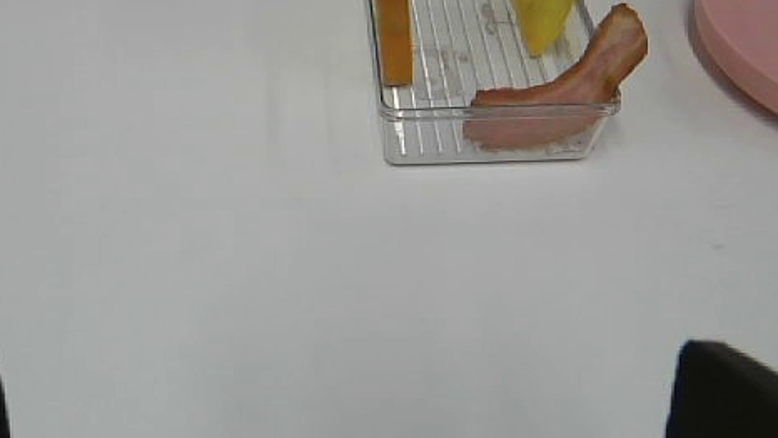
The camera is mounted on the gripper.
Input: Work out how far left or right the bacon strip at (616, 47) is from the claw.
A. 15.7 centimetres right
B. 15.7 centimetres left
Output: A. 15.7 centimetres right
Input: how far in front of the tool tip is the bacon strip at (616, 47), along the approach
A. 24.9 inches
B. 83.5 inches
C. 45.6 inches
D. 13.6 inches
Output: D. 13.6 inches
